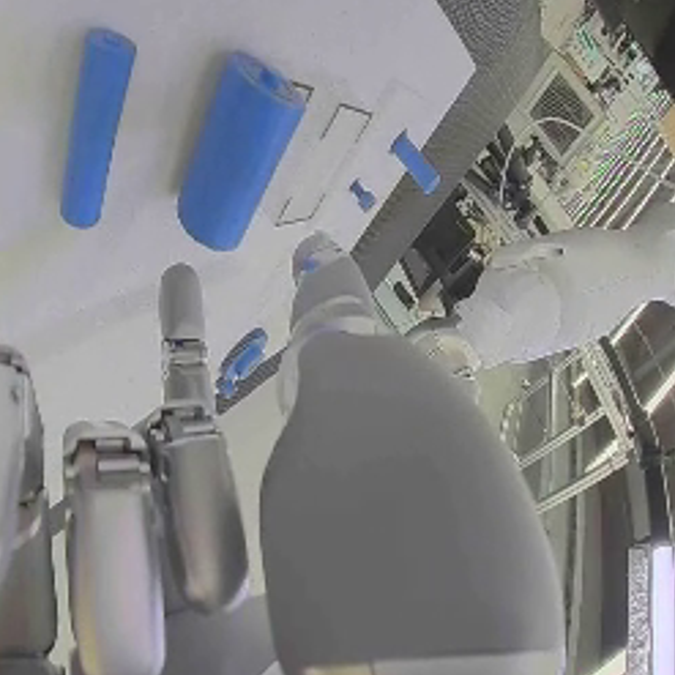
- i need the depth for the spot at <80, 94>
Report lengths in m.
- around 0.075 meters
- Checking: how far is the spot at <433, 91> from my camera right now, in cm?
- around 28.8 centimeters
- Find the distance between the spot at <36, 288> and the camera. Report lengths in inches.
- around 4.5 inches
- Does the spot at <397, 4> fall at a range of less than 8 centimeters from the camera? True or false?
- false
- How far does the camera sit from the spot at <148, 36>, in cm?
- around 9.1 centimeters
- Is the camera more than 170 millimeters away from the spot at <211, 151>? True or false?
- false
